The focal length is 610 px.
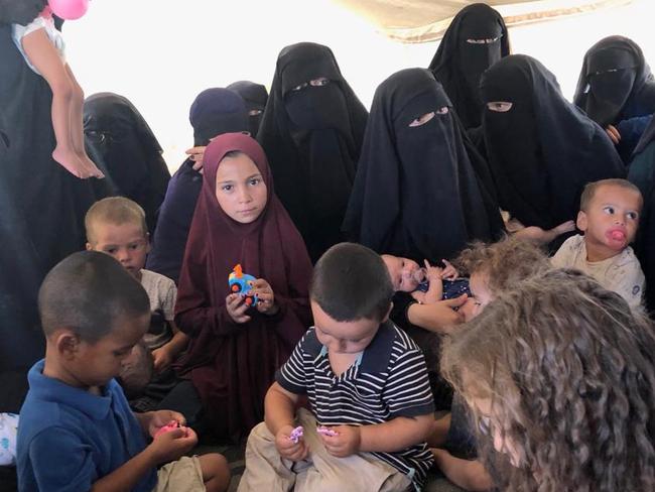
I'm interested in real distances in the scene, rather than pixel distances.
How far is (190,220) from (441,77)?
6.26 feet

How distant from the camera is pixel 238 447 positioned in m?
2.48

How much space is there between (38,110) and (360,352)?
170cm

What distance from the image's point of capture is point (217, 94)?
10.4ft

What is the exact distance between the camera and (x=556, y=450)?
102 centimetres

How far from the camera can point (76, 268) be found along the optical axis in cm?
160

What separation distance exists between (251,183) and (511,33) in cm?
351

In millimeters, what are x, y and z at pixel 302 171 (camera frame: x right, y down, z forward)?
(-132, -396, 3248)

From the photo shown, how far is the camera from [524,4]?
15.6 feet

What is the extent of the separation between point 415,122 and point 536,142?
71 cm

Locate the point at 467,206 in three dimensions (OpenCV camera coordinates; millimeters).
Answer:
(646, -184, 2811)

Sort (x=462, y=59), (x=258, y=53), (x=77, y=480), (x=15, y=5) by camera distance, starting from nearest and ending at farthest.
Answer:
(x=77, y=480), (x=15, y=5), (x=462, y=59), (x=258, y=53)

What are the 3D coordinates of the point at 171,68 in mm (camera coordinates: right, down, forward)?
(-1091, -1246, 4250)

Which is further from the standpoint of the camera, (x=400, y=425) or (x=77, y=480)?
(x=400, y=425)

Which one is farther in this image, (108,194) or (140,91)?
(140,91)

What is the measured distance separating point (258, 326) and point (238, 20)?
2.86 meters

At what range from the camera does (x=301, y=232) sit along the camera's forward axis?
10.8 ft

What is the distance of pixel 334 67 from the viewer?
3195 millimetres

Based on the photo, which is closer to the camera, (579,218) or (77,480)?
(77,480)

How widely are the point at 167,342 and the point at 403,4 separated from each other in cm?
332

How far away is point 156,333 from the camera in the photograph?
8.71 feet

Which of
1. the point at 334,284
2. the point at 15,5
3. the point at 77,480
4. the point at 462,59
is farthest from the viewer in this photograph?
the point at 462,59

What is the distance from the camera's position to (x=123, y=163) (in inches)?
132
